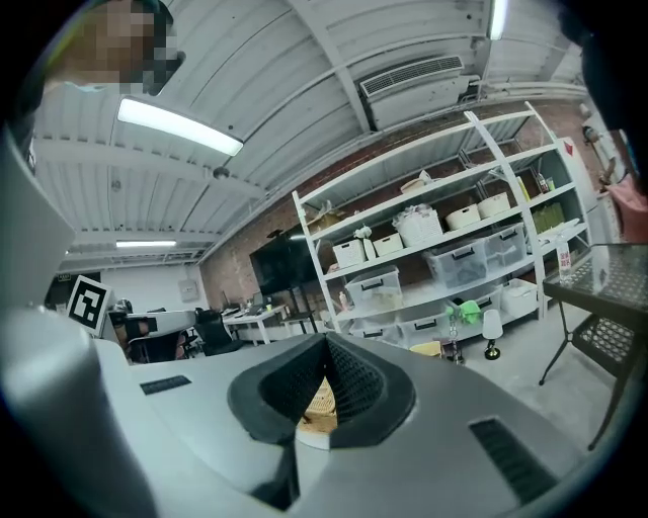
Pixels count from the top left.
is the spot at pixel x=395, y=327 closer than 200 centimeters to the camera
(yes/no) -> Yes
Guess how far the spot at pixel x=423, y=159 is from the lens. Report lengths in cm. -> ~133.4 centimeters
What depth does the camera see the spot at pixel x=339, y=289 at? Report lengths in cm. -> ~212.5 centimeters
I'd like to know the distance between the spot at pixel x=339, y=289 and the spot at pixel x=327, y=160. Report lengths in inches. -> ~72.9 inches
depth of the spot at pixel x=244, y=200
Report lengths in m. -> ~2.752 meters
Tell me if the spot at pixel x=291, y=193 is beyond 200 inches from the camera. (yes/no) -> No
